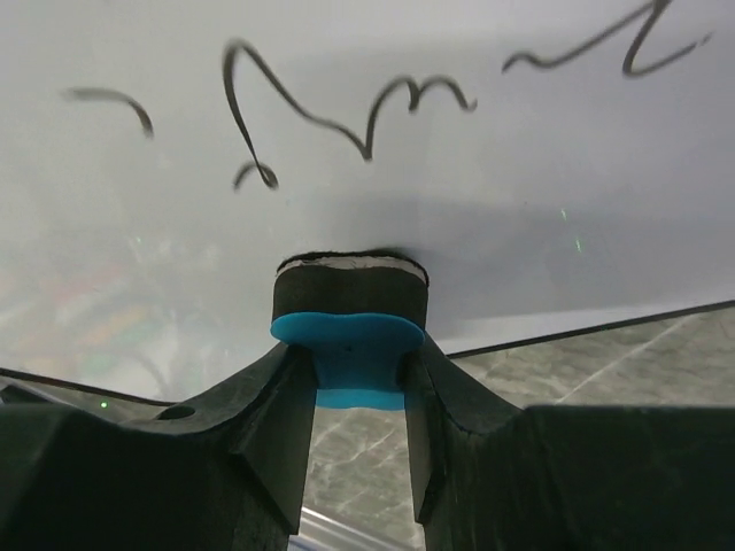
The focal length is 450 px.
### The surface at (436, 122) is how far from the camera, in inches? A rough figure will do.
4

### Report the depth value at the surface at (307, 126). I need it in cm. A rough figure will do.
11

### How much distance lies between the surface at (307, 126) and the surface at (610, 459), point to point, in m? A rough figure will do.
0.10

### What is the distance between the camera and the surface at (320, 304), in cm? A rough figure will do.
12

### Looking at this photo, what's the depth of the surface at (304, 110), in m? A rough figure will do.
0.11

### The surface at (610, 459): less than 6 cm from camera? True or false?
true

